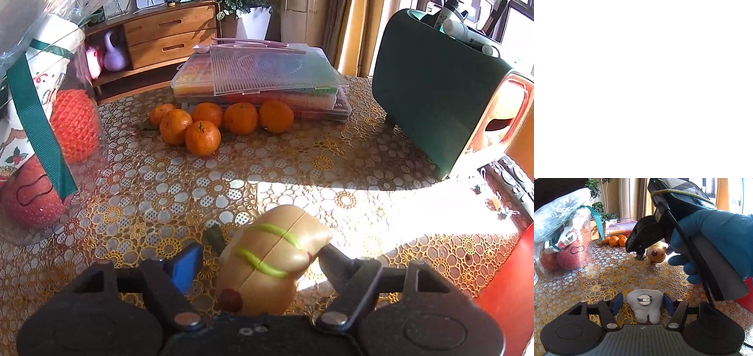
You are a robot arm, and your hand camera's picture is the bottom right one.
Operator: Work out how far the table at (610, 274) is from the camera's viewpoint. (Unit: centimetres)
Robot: 21.9 centimetres or so.
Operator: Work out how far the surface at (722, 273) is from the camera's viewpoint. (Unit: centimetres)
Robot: 7.3 centimetres or so.
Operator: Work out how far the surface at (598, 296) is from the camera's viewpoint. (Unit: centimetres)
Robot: 16.8 centimetres or so.
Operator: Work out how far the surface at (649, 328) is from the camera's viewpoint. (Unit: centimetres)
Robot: 5.7 centimetres or so.
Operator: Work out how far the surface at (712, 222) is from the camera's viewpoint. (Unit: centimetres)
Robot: 6.7 centimetres or so.
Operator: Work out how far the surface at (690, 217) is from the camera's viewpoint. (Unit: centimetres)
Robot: 8.8 centimetres or so.
